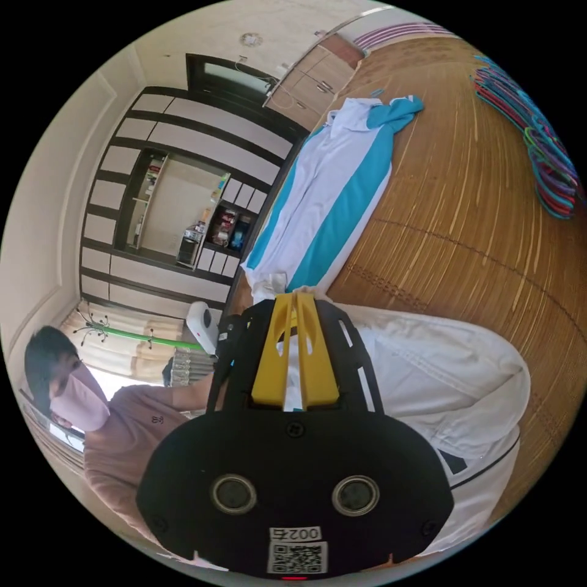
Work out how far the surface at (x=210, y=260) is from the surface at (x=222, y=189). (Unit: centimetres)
132.3 cm
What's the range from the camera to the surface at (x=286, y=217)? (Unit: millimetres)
624 mm
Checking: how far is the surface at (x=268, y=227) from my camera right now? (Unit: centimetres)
75.0 cm
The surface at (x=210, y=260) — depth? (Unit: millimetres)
2987 mm
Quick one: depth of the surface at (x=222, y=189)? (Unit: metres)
2.478 m
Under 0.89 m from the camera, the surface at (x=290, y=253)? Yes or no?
yes
